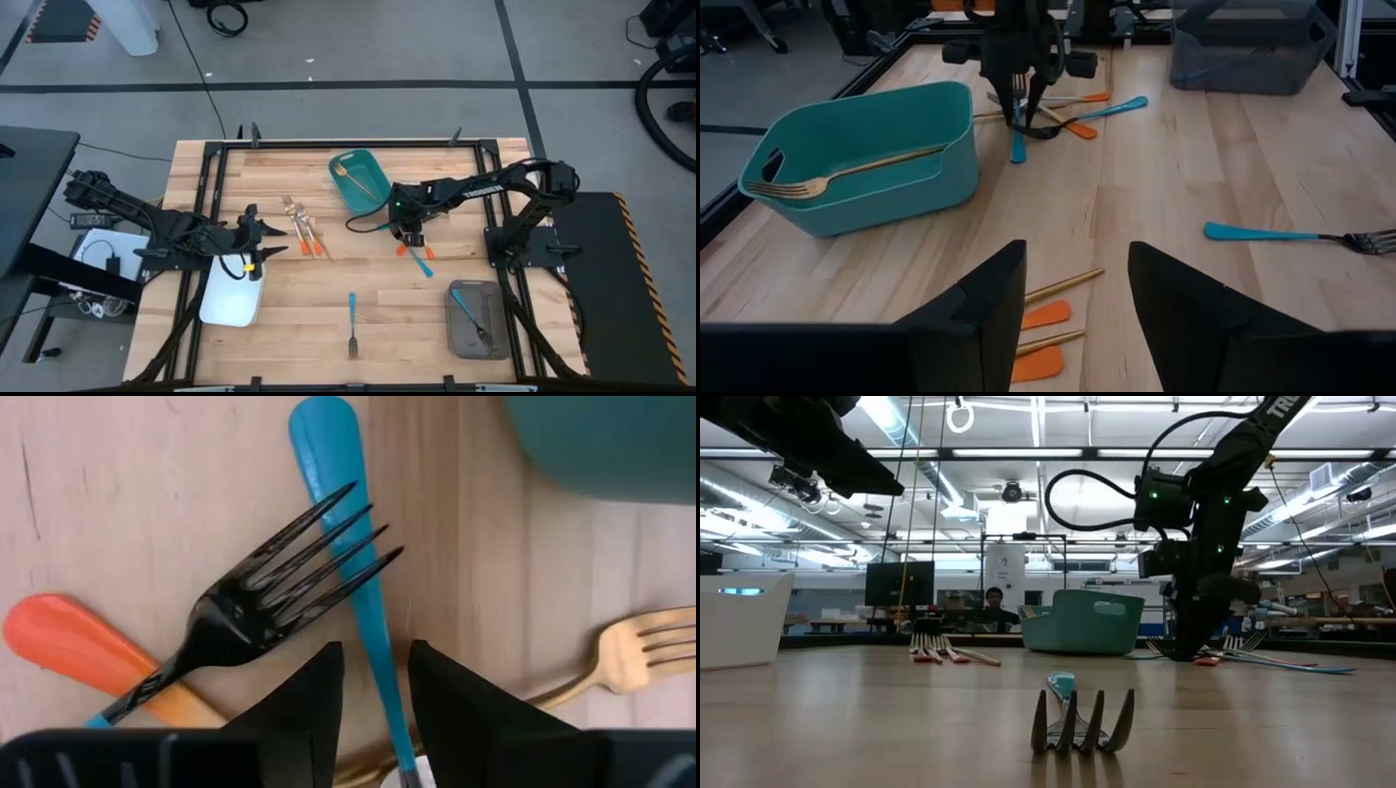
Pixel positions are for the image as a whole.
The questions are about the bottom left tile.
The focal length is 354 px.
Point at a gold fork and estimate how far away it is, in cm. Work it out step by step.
Pixel: (641, 652)
Opposite edges: (603, 628), (623, 694)
Apparent size = √((623 - 603)² + (694 - 628)²) = 69 px
Real size ≈ 2.4 cm
Depth = focal length × real size / apparent size = 354 × 2.4 / 69 = 12.3 cm
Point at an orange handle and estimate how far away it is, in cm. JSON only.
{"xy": [66, 652], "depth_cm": 9.8}
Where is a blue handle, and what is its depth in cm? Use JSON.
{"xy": [380, 668], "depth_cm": 10.8}
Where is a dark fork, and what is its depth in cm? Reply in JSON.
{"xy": [226, 623], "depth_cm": 10.1}
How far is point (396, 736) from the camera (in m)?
0.109
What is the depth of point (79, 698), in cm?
10.2
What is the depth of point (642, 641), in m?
0.116
